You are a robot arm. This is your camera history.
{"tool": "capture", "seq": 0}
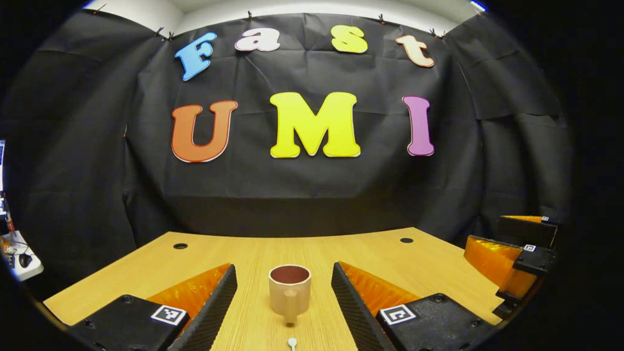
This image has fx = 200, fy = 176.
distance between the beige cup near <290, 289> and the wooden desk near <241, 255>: 32 centimetres
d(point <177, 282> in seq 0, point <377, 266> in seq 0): 52 centimetres
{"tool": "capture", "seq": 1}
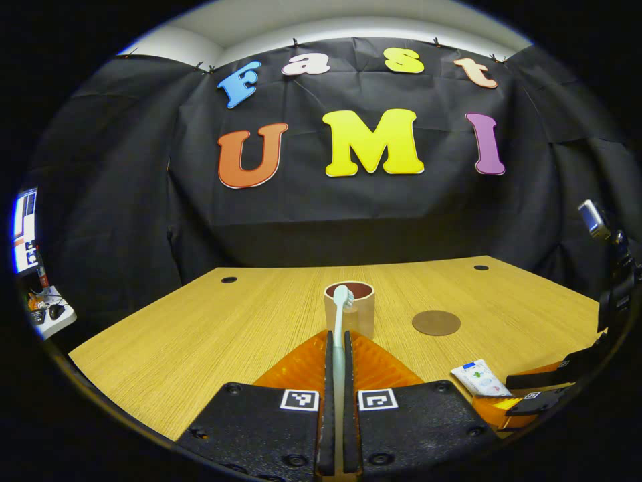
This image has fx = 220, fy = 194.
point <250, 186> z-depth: 71 centimetres
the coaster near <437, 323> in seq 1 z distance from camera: 31 centimetres
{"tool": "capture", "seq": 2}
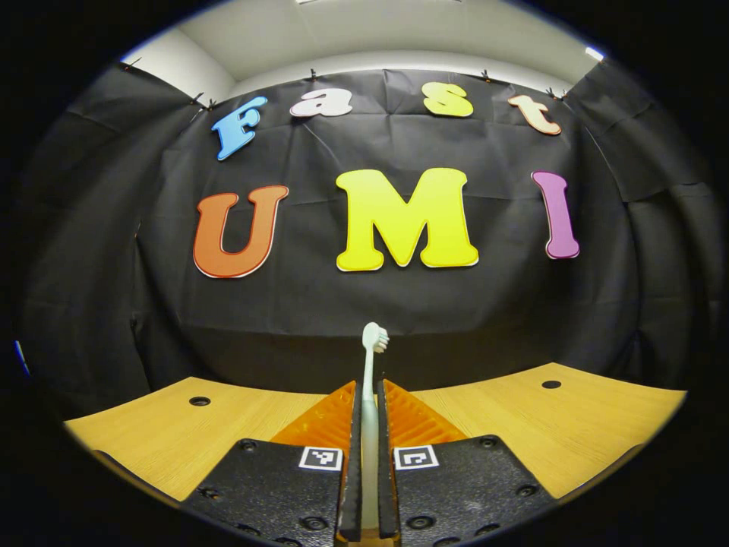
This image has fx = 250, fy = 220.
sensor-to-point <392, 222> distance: 55 centimetres
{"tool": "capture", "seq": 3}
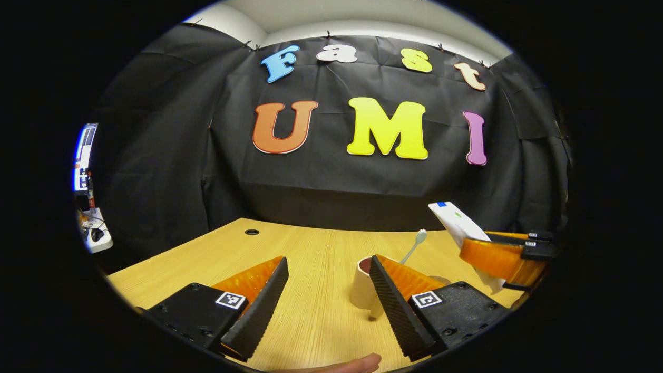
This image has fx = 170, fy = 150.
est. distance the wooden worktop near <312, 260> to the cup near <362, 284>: 21 centimetres
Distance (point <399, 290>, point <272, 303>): 9 centimetres
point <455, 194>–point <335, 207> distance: 54 centimetres
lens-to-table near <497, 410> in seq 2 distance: 34 centimetres
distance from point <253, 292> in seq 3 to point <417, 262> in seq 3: 44 centimetres
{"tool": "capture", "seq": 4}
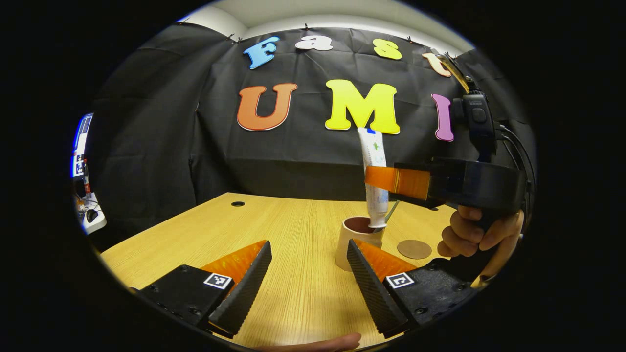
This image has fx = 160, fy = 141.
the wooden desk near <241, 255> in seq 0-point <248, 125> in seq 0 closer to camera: the wooden desk near <241, 255> in seq 0
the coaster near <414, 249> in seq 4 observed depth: 28 centimetres
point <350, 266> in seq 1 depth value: 70 centimetres
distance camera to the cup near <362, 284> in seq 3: 21 centimetres
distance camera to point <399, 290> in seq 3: 8 centimetres
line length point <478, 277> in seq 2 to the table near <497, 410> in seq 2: 34 centimetres
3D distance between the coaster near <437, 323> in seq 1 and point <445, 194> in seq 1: 52 centimetres
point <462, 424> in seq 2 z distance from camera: 32 centimetres
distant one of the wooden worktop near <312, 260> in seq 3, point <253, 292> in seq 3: the wooden worktop near <312, 260> in seq 3
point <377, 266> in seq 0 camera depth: 47 centimetres
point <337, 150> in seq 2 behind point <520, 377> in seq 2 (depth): 13 centimetres
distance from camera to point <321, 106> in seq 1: 65 centimetres
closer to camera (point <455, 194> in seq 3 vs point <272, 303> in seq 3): point <272, 303> in seq 3
